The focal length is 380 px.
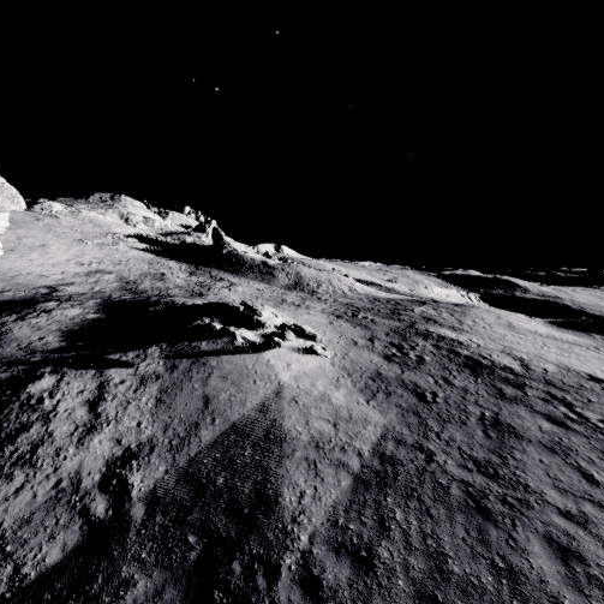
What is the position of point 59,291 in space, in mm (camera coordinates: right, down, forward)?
(-16643, -774, 27294)

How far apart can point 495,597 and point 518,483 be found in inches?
144

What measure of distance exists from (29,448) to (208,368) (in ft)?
19.1

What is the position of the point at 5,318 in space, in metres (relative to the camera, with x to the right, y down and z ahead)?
(-13.02, 0.72, 17.62)

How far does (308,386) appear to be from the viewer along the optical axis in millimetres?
14057

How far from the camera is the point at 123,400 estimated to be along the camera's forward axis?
1216cm

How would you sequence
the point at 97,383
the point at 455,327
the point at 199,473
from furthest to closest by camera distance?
the point at 455,327, the point at 97,383, the point at 199,473

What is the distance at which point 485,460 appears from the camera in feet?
34.3

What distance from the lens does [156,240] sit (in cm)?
5843

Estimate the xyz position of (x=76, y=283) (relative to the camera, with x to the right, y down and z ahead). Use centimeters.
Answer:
(-1698, -139, 2984)

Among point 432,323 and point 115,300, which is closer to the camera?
point 115,300

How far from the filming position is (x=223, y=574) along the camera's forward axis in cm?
724

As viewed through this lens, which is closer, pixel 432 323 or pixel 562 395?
pixel 562 395

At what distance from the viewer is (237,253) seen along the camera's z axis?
170 feet

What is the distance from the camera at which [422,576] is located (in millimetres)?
7043

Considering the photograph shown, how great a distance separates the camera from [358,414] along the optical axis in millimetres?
12573

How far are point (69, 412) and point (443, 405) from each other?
11.8 meters

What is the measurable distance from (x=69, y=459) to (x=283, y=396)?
6098 millimetres

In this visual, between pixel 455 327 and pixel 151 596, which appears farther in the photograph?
pixel 455 327

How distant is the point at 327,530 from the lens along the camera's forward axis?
8209 millimetres

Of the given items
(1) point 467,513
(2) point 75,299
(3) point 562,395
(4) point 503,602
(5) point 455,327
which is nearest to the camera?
(4) point 503,602

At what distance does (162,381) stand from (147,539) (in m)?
6.17

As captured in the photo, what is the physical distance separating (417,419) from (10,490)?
35.3 feet
